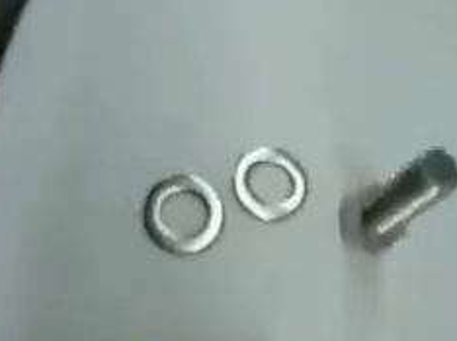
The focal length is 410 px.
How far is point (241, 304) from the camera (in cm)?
17.0
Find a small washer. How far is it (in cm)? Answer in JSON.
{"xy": [264, 154], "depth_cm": 19.8}
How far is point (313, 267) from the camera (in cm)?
17.8
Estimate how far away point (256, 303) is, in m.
0.171
